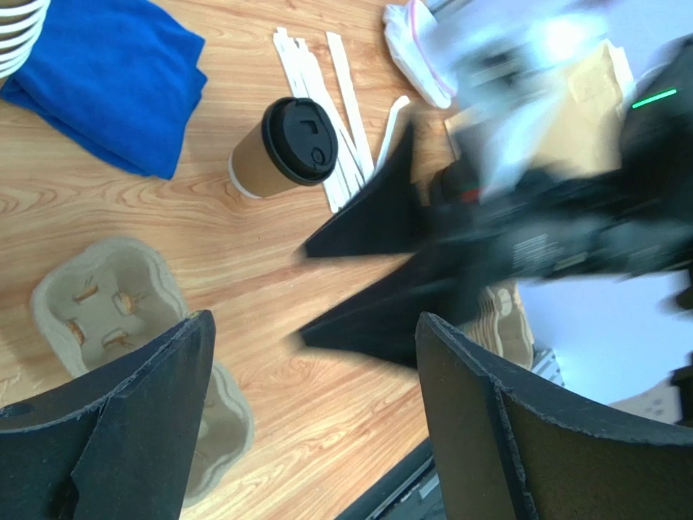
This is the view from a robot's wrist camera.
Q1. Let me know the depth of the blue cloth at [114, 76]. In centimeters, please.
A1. The depth is 39.5 centimeters.

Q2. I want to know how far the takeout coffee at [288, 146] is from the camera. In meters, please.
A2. Looks like 0.427 meters.

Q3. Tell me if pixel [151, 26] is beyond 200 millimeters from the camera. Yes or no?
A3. yes

